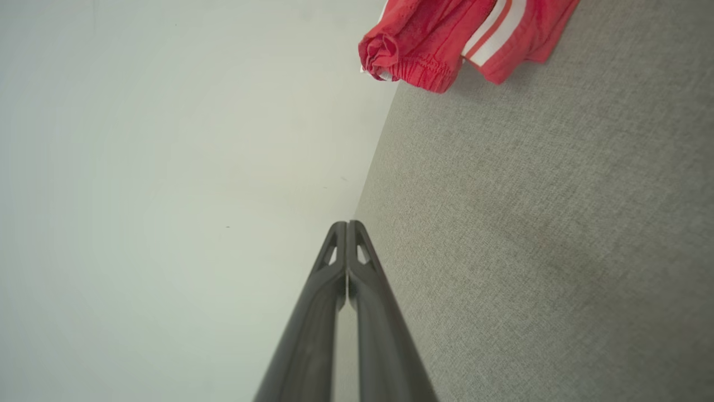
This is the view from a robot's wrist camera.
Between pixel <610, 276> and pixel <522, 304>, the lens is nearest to pixel <610, 276>.
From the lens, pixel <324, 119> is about fifty-eight centimetres away.
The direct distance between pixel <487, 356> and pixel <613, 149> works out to thirteen centimetres.
